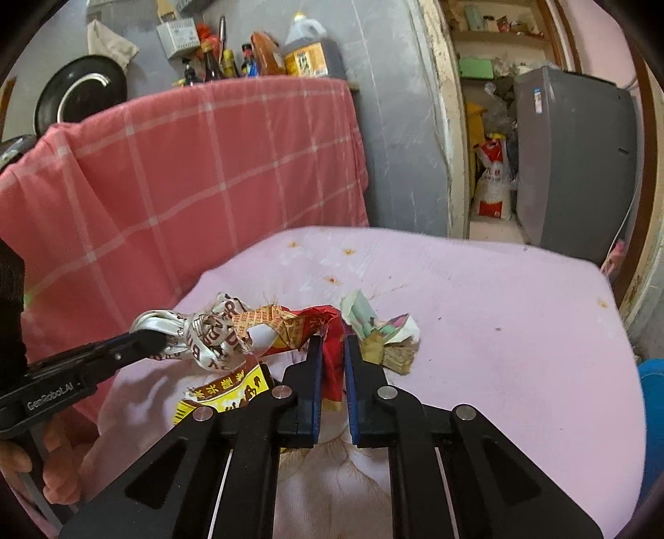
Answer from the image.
> Depth of the crumpled red wrapper at x=332, y=360 from the viewer?
Roughly 0.108 m.
> Of point x=166, y=233 and point x=311, y=326, which has the smaller depth?
Point x=311, y=326.
> Give me the range from the camera to the red checked cloth at x=186, y=174.
Roughly 0.244 m.
